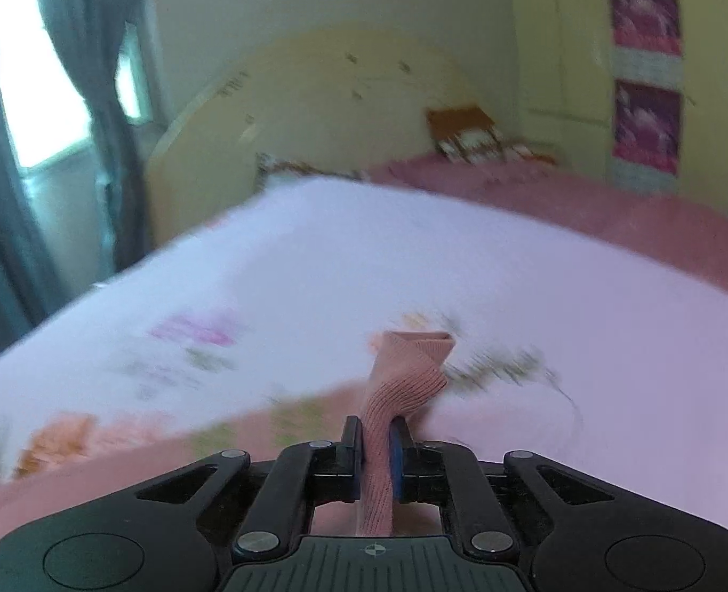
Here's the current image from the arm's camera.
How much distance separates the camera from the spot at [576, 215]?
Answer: 1.11 m
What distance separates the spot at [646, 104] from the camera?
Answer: 1.34 m
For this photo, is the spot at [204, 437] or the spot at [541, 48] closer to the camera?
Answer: The spot at [204, 437]
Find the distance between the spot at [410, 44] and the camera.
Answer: 1.42 m
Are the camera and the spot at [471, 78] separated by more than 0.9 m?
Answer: Yes
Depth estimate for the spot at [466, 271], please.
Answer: 0.31 m
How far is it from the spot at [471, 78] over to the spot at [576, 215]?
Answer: 0.97 m
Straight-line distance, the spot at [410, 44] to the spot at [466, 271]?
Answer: 1.53 m
